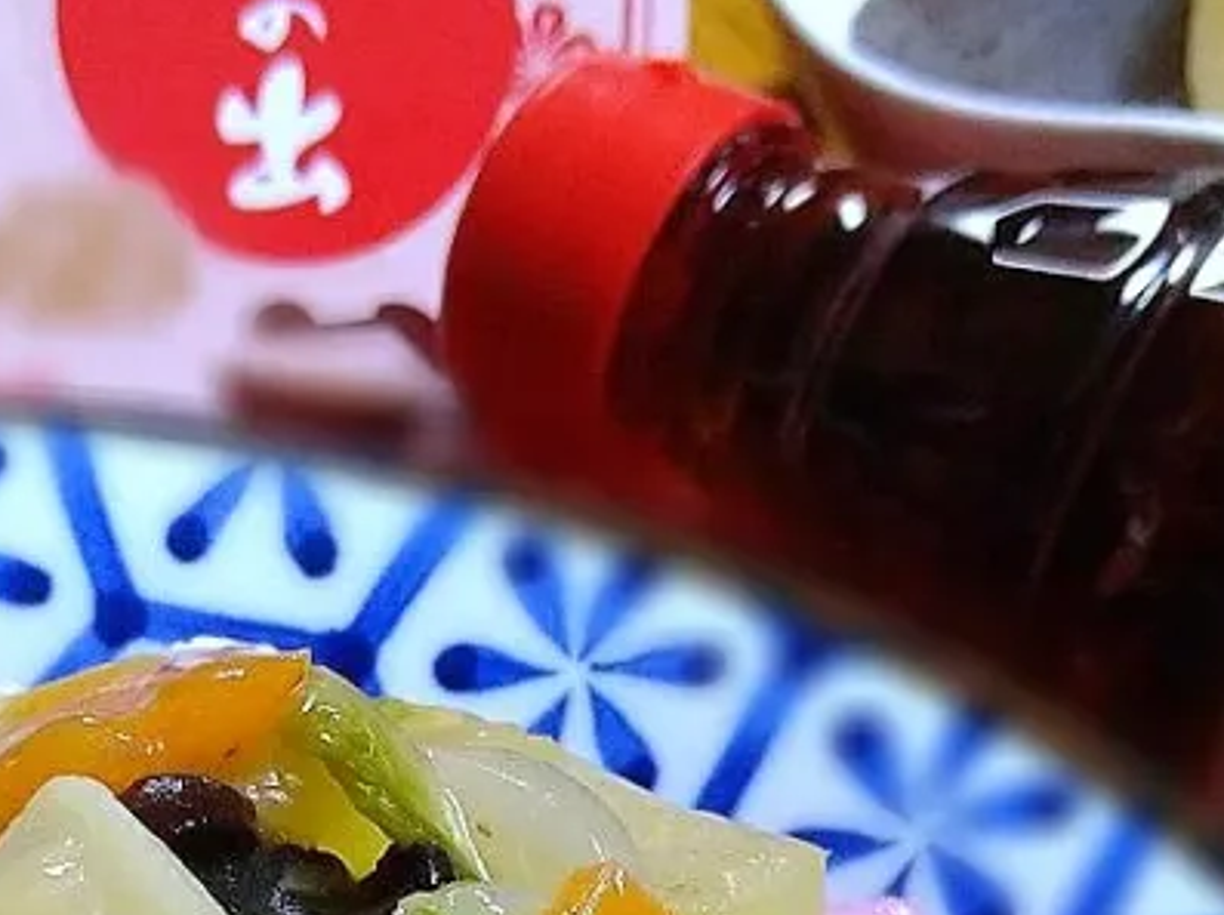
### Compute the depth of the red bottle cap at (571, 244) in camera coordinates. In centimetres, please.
31.4 centimetres.

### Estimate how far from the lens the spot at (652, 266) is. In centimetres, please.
31.5 centimetres.

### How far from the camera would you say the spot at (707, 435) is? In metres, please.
0.325 metres.

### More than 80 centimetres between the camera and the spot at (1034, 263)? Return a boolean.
False

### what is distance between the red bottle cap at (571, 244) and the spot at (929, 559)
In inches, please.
1.5 inches.

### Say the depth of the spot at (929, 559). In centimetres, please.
32.9 centimetres.

